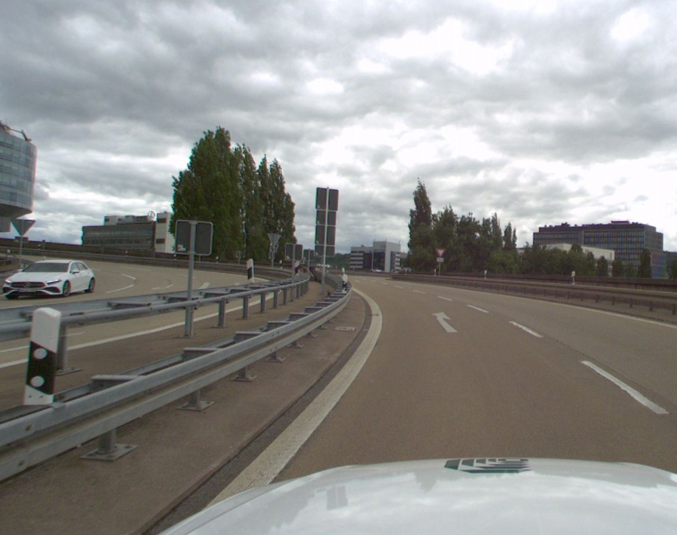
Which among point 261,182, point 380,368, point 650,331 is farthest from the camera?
point 261,182

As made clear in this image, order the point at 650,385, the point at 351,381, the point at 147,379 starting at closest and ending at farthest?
the point at 147,379 → the point at 650,385 → the point at 351,381

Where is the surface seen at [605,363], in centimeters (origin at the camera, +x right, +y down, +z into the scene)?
(409, 149, 718)

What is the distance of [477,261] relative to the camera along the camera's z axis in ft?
182

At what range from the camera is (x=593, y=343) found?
900cm

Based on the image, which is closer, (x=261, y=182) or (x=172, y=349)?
(x=172, y=349)

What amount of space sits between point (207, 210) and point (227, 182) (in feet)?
13.0

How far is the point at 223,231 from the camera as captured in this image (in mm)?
60395

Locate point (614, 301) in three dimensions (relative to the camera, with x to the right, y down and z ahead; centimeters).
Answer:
(1088, 137, 1841)

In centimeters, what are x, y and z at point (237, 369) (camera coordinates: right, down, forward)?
(-100, 108, 603)

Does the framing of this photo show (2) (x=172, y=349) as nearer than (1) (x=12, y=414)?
No

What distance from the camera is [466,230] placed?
2185 inches

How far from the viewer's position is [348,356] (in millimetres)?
9401

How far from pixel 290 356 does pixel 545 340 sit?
4.93 meters

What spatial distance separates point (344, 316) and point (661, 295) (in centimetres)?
930

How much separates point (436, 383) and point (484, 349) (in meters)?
2.67

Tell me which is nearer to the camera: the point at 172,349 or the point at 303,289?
the point at 172,349

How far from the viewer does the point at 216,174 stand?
61848 mm

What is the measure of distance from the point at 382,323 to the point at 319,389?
24.7ft

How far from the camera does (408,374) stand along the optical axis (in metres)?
7.47

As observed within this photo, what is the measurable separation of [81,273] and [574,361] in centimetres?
2228

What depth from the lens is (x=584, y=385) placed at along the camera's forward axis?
5920 mm

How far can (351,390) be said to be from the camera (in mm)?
6777
